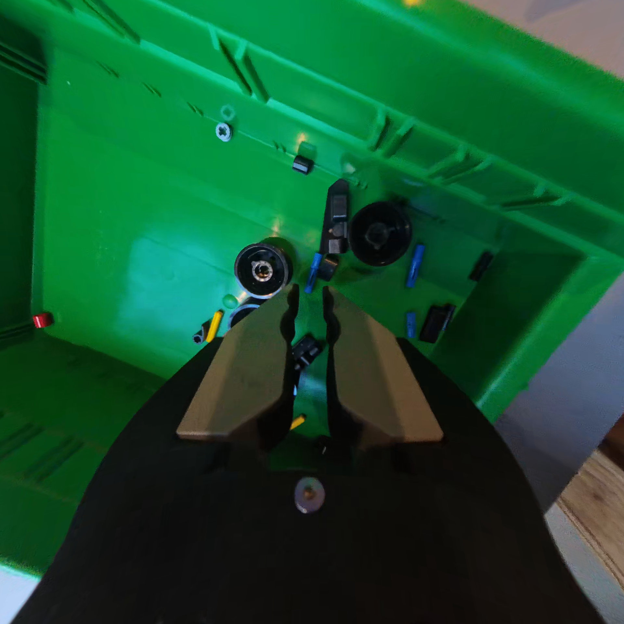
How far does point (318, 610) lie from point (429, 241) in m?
0.150

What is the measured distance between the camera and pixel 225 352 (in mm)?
88

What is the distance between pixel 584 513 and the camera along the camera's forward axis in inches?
19.04

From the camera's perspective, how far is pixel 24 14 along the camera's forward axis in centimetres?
10.7

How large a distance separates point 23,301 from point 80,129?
4.70 inches

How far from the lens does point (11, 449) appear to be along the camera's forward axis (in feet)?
0.435

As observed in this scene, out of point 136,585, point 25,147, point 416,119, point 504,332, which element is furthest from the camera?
point 25,147

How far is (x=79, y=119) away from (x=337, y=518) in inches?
8.46

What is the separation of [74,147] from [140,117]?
0.146ft

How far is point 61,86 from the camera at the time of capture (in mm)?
138

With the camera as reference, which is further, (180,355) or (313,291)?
(180,355)

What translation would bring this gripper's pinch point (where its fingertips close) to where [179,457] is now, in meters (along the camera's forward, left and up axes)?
(-0.093, 0.030, -0.048)

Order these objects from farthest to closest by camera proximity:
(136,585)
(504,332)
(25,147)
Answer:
(25,147) > (504,332) > (136,585)

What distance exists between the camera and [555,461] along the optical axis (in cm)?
18.8

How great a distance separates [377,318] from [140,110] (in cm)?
17.3

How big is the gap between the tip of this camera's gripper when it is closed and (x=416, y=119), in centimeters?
9.6

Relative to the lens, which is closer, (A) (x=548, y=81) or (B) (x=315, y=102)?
(A) (x=548, y=81)

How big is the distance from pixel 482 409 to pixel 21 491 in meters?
0.217

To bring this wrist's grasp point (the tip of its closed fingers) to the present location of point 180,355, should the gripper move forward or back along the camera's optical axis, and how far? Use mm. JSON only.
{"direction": "forward", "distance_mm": 33}

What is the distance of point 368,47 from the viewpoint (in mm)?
51

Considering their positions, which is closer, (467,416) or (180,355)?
(467,416)

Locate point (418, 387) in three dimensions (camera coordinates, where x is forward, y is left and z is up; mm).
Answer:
(76, -31, -22)

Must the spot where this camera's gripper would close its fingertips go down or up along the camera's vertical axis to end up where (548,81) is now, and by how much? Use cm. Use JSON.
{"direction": "up", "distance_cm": 2.4}

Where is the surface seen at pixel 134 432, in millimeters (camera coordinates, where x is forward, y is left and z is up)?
(64, 44, -30)

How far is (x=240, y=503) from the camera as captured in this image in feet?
0.159

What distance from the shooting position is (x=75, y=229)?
163mm

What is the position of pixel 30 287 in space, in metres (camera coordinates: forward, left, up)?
(0.178, 0.191, 0.016)
